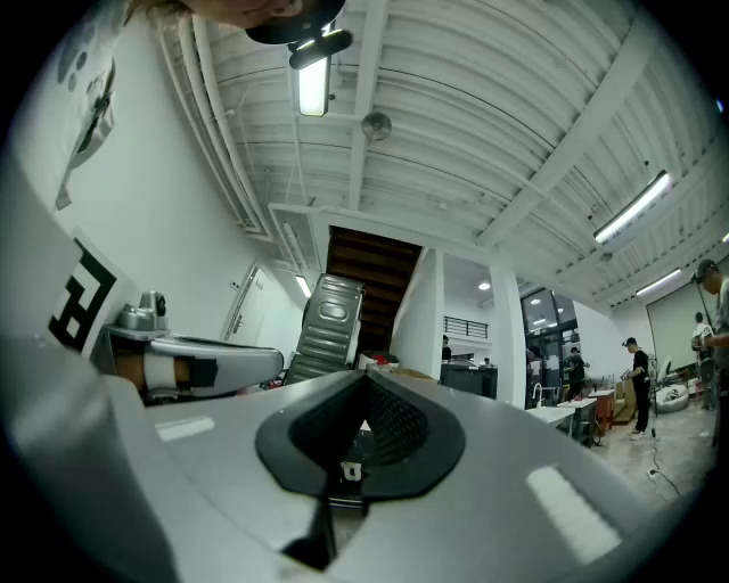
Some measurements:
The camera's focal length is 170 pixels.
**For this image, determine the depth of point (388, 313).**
288.4 cm

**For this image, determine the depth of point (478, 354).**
648.4 cm

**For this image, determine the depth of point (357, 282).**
178.8 cm

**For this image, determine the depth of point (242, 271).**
239.7 cm

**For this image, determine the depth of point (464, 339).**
680.6 cm

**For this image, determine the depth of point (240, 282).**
241.8 cm

